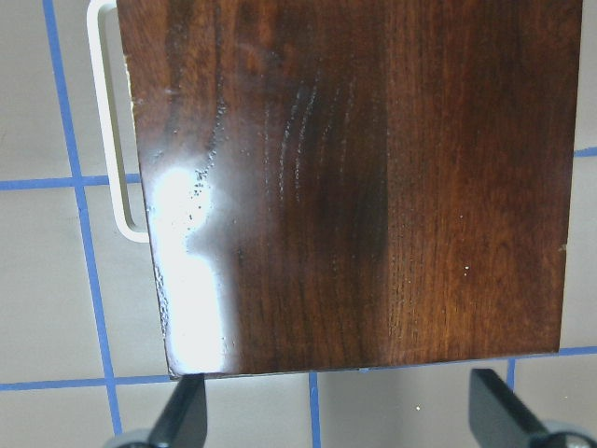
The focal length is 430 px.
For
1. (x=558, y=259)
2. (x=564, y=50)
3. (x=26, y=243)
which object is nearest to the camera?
(x=564, y=50)

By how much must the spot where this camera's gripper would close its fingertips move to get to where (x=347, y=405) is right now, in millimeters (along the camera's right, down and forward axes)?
(44, 162, 368)

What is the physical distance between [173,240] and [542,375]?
1.605ft

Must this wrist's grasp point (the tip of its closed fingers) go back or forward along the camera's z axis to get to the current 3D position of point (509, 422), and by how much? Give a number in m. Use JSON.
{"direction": "back", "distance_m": 0.044}

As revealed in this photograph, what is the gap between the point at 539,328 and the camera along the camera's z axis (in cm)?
28.3

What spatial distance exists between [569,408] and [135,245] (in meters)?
0.56

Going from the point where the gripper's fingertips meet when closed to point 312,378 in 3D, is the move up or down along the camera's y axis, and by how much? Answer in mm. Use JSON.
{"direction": "down", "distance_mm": 126}

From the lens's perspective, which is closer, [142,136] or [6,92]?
[142,136]

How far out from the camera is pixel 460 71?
0.807 feet

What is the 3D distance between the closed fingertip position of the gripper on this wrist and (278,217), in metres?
0.12

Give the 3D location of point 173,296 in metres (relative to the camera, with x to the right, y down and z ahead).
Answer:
(-0.081, 0.045, 0.275)

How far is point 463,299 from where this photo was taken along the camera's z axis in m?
0.28

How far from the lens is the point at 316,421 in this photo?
0.53 metres

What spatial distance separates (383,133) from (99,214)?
0.35 metres

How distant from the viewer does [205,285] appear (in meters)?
0.27

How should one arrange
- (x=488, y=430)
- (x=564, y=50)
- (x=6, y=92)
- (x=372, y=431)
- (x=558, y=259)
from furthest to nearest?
(x=372, y=431) → (x=6, y=92) → (x=558, y=259) → (x=564, y=50) → (x=488, y=430)

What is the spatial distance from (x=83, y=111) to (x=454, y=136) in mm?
378

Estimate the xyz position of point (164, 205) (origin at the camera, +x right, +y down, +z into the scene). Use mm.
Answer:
(-82, -12, 262)

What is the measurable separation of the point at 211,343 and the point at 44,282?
0.31 metres

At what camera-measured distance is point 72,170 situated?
462 millimetres

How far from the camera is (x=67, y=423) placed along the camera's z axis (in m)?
0.53

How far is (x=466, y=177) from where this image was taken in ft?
0.85

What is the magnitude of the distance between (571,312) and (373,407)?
261 mm

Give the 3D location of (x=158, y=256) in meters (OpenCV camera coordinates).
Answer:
(-0.089, 0.019, 0.269)

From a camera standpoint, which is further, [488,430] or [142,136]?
[142,136]

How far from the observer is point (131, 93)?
0.25 metres

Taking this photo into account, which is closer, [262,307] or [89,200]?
[262,307]
